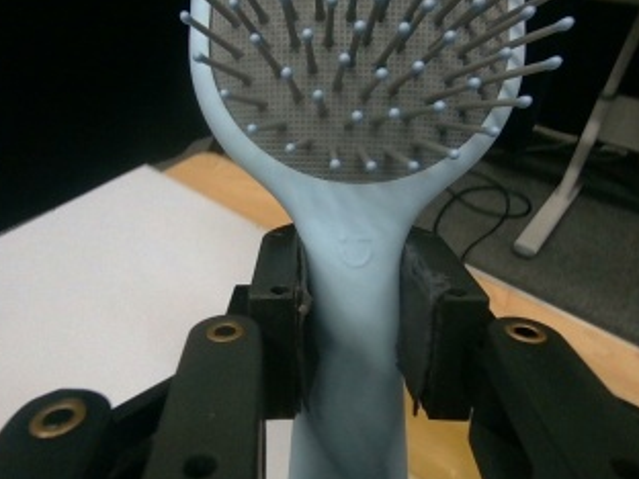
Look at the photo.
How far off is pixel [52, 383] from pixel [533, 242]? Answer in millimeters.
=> Around 1380 millimeters.
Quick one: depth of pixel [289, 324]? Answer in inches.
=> Looks like 2.9 inches.
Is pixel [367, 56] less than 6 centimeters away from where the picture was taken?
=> no
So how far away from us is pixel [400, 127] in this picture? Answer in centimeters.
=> Looks like 8.7 centimeters.
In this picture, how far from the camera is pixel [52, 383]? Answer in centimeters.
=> Around 32.5 centimeters.
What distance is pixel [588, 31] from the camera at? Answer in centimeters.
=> Roughly 147.3 centimeters.
